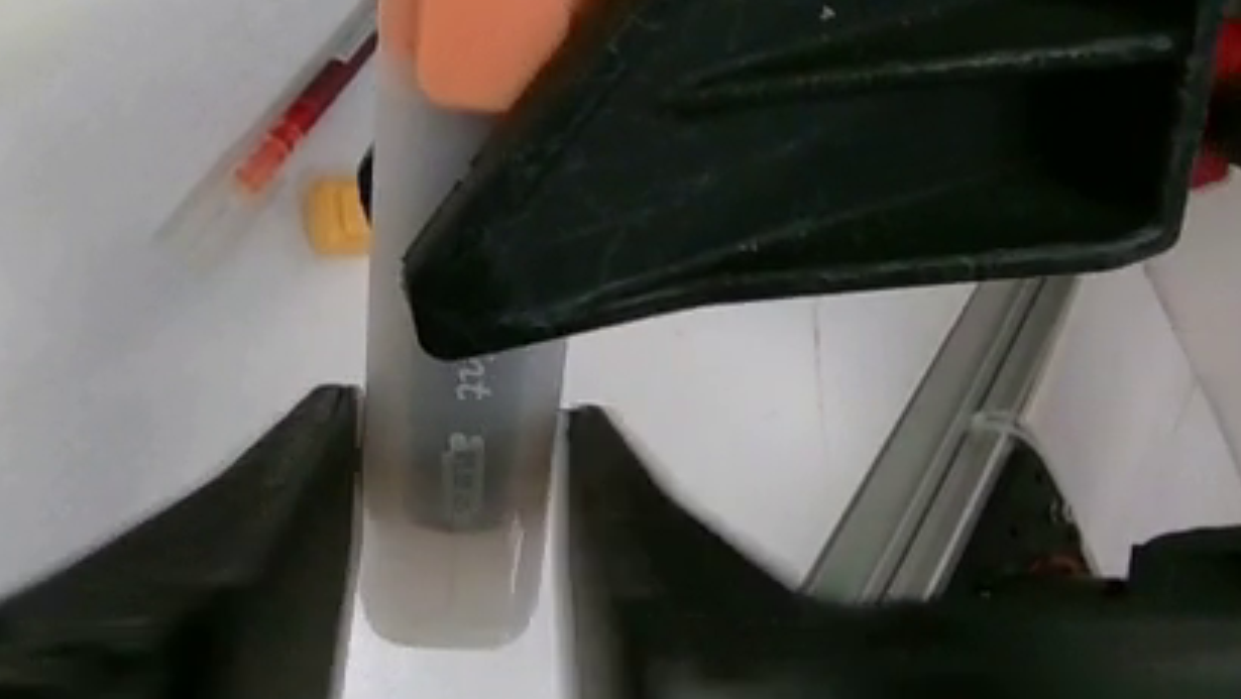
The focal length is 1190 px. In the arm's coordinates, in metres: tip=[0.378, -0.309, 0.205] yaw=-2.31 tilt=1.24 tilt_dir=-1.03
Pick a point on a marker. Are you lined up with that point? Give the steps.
Marker: at (458, 494)
Where the gripper would land if lowered straight down: (454, 422)
Error right in the picture ≈ -0.001 m
Error up in the picture ≈ -0.009 m
Picture right, in the arm's axes = (cos(yaw), sin(yaw)) = (cos(-2.31), sin(-2.31)) = (-0.674, -0.739)
Picture up, in the arm's axes = (-sin(yaw), cos(yaw)) = (0.739, -0.674)
Move = error right × picture right + error up × picture up = -0.001 × (-0.674, -0.739) + (-0.009) × (0.739, -0.674) = (-0.006, 0.007) m
New position = tip + move = (0.378, -0.309) + (-0.006, 0.007) = (0.372, -0.302) m
Length of the move = √((-0.006)² + 0.007²) = 0.009 m
Lined up (within 0.02 m)? 0.009 < 0.02, so yes
